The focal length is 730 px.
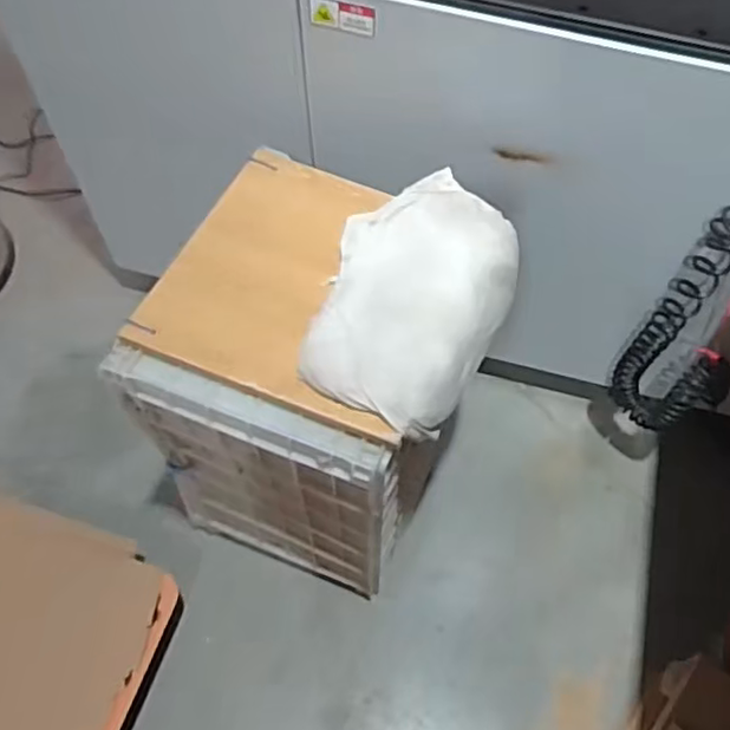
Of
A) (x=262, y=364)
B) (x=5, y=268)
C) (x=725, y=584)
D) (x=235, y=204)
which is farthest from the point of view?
(x=5, y=268)

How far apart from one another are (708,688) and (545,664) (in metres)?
0.29

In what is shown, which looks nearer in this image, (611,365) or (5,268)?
(611,365)

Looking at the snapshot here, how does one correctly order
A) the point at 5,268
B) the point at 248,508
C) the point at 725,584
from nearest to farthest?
the point at 248,508 < the point at 725,584 < the point at 5,268

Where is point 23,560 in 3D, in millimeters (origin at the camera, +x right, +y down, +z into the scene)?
(-655, 377, 1495)

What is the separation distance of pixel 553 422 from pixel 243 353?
2.854 ft

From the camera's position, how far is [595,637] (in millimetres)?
1360

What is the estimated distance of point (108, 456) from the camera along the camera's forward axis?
146.3 centimetres

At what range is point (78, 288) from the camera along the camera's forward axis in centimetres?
186.2

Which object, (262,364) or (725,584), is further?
(725,584)

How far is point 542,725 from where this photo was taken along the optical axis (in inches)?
51.37

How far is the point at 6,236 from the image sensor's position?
5.950 feet

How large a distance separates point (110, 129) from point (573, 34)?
88.0cm

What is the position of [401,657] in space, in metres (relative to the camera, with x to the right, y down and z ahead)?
(0.071, 0.533, 1.351)

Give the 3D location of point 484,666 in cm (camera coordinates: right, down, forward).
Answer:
(22.7, 56.1, 136.1)

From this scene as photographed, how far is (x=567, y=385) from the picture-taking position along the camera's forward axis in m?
1.55

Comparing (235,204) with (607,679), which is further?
(607,679)

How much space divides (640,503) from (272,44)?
1195 millimetres

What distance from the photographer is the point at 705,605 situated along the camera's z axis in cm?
158.1

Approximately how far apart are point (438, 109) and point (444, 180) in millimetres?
108

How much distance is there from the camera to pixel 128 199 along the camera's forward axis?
154.5 cm

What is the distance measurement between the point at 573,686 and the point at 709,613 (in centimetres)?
45.5

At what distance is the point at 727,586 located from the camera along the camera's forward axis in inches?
61.19
